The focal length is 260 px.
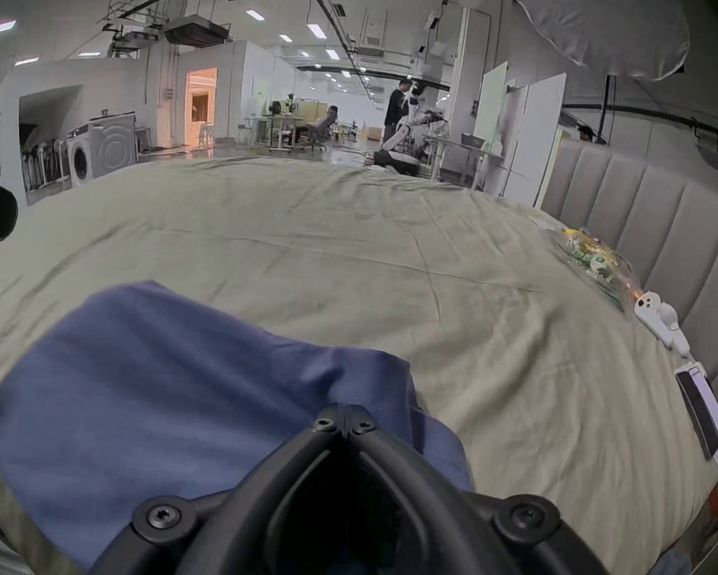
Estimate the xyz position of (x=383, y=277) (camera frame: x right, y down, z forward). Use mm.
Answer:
(26, -11, 281)

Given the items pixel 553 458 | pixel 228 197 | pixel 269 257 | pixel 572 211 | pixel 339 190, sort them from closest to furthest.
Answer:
pixel 553 458 < pixel 269 257 < pixel 228 197 < pixel 339 190 < pixel 572 211

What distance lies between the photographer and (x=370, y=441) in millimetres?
72

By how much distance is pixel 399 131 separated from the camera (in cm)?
350.7

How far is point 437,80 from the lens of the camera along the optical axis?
5.494 m

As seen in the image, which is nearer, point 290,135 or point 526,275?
point 526,275

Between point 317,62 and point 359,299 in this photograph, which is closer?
point 359,299

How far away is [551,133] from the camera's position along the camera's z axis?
5.977 feet

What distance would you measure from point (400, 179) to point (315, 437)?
0.863 m

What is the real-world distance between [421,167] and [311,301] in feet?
14.529

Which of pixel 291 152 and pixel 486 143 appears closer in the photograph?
pixel 486 143

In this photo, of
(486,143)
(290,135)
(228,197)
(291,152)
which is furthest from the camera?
(290,135)

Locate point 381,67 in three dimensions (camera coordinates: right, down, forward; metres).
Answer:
(0.679, -6.000, 5.594)

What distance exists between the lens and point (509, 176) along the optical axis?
9.506 ft

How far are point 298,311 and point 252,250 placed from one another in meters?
0.120

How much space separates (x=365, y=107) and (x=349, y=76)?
1.146m

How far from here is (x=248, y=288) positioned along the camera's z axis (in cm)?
22.8

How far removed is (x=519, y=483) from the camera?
0.368 ft

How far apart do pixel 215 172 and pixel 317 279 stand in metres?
0.611

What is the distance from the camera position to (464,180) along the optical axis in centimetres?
451.1

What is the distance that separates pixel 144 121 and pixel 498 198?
817.8 cm

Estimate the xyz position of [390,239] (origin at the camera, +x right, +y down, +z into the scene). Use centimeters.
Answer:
(4.5, -6.9, 37.1)

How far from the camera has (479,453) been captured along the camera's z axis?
0.431 feet
